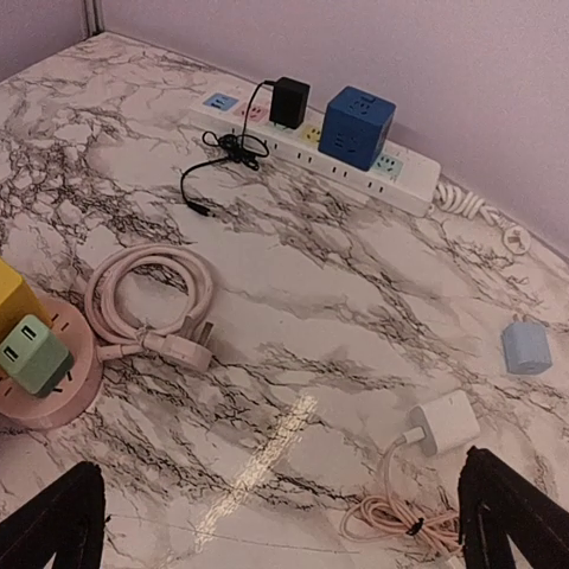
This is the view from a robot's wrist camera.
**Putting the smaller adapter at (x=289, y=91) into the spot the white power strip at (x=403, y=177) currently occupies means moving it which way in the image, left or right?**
right

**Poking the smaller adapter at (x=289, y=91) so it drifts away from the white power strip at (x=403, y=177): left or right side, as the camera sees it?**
right

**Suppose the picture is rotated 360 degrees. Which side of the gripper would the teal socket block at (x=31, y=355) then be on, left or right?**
left

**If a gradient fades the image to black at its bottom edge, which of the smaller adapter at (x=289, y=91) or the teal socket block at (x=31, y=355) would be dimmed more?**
the teal socket block

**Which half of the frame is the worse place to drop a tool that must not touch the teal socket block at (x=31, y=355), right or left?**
left

